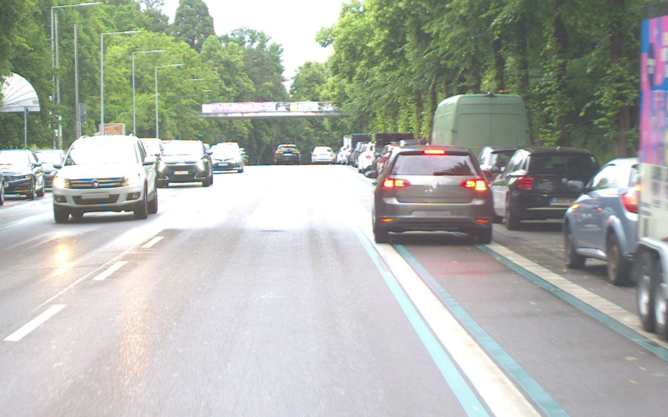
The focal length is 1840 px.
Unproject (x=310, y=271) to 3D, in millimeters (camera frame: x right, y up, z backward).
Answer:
(-273, -721, -21156)

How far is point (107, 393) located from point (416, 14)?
2333 inches

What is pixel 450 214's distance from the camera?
2650 centimetres

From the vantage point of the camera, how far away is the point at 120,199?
1408 inches

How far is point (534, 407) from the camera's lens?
10.6m

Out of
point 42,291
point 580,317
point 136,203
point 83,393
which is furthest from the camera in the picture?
point 136,203

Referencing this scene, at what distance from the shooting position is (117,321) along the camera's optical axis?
607 inches

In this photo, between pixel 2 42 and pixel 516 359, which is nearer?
pixel 516 359

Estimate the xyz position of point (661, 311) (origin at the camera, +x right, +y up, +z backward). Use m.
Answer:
(2.61, -0.81, -14.78)

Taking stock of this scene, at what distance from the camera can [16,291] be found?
60.8 feet

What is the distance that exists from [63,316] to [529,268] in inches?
305

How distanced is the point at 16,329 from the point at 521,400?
5290mm

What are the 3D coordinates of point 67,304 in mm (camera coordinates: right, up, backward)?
(-2466, -880, -16992)

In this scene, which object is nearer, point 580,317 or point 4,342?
point 4,342

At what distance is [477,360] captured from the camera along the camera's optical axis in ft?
42.6

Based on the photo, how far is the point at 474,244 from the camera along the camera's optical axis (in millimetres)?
26827

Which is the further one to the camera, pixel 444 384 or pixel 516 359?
pixel 516 359

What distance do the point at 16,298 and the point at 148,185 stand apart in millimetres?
18056

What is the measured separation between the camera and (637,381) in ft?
38.8

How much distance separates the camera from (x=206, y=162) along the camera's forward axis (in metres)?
64.5

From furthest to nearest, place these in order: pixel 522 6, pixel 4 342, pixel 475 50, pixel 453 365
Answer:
pixel 475 50
pixel 522 6
pixel 4 342
pixel 453 365

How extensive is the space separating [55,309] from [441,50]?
63.4 m

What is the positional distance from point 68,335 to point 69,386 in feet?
9.87
